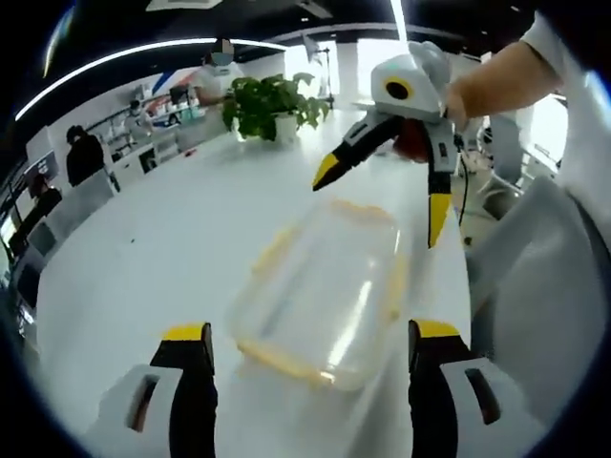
Q1. I want to know how far the surface at x=453, y=146 is from the camera.
1) 4.6 cm
2) 15.1 cm
3) 2.5 cm
4) 8.3 cm
A1. 2

Q2. How much depth separates the surface at x=423, y=72 from the surface at x=207, y=254?
1) 24.5 cm
2) 6.7 cm
3) 15.9 cm
4) 10.3 cm
A2. 3

Q3. If I'm looking through this camera, how far away is the surface at x=345, y=288?
1) 31.8 cm
2) 15.5 cm
3) 10.8 cm
4) 22.2 cm
A3. 4

Q4. What's the distance from my viewpoint to the surface at x=179, y=87?
1) 239.8 cm
2) 124.1 cm
3) 64.2 cm
4) 463.2 cm
A4. 1

Q5. What distance is there between the surface at x=179, y=87 and the surface at x=207, y=254?
1) 785.1 cm
2) 404.8 cm
A5. 2

Q6. From the camera's point of view, is the surface at x=361, y=132 or the surface at x=272, y=168 farther away?
1) the surface at x=272, y=168
2) the surface at x=361, y=132
A6. 1

